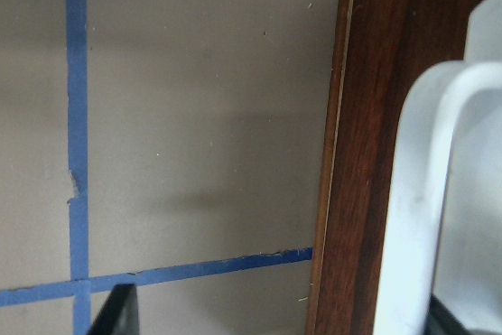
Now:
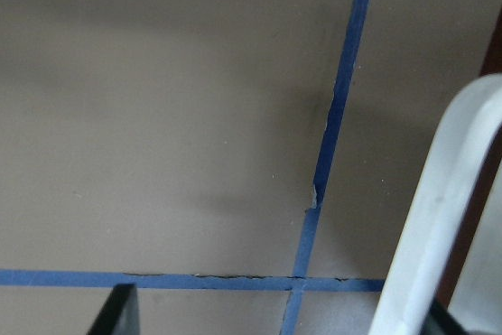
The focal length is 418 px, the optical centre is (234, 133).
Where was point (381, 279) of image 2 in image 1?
[188, 264]
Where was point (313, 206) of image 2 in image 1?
[76, 195]
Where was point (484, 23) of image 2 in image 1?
out of view
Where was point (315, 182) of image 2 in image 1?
[71, 168]
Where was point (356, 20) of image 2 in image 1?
out of view
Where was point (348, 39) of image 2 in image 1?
out of view
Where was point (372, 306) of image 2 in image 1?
[183, 296]
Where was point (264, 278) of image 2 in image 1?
[33, 288]
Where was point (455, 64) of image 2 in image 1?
[213, 17]
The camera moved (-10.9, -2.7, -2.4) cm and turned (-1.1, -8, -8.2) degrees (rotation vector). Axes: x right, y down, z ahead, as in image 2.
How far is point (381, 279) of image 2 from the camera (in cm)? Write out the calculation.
In image 1: (188, 264)
Lens distortion: small
Without the rotation = (188, 264) rotated by (1.1, 8, 8.2) degrees = (229, 251)
Disparity in x = 229 − 381 = -152 px
Pixels from centre = 229 − 234 = -5 px
Depth = (focal length × move right − pixels from centre × move ahead) / disparity = (418 × (-10.9) − (-5) × (-2.4)) / (-152) = (-4556.2 − 12) / (-152) = -4568.2 / (-152) = 30.1 cm
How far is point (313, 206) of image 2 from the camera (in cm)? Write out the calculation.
In image 1: (76, 195)
Lens distortion: small
Without the rotation = (76, 195) rotated by (1.1, 8, 8.2) degrees = (134, 166)
Disparity in x = 134 − 313 = -179 px
Pixels from centre = 134 − 234 = -100 px
Depth = (focal length × move right − pixels from centre × move ahead) / disparity = (418 × (-10.9) − (-100) × (-2.4)) / (-179) = (-4556.2 − 240) / (-179) = -4796.2 / (-179) = 26.8 cm
